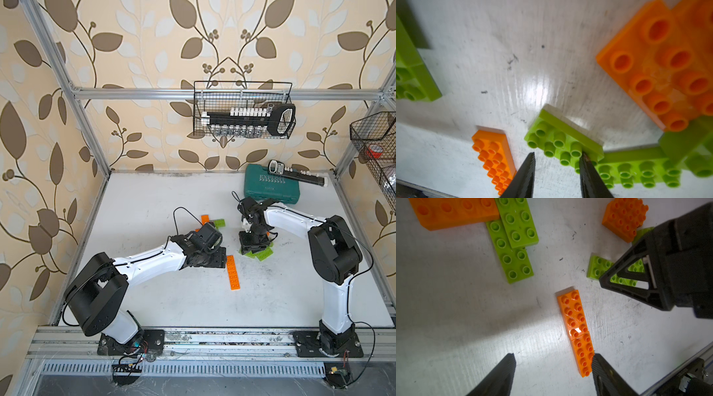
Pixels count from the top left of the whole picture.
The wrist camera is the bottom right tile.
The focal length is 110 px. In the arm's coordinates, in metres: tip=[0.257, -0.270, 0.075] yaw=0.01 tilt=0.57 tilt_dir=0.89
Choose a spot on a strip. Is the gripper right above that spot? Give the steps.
Strip: at (578, 333)
Spot straight below the gripper: (536, 333)
Error right in the image ~ 0.056 m
Error up in the image ~ -0.002 m
Image right, in the arm's axes = (cos(yaw), sin(yaw)) = (cos(0.01), sin(0.01)) = (1.000, 0.010)
Image up, in the arm's axes = (-sin(yaw), cos(yaw)) = (-0.010, 1.000)
Move = error right * image right + error up * image up = 0.056 * (1.000, 0.010) + (-0.002) * (-0.010, 1.000) = (0.056, -0.001) m
Target = tip + move = (0.257, -0.270) + (0.056, -0.001) = (0.313, -0.271) m
Length of the move = sqrt(0.056**2 + (-0.001)**2) = 0.056 m
Lined up (within 0.02 m)? 0.056 >= 0.02, so no
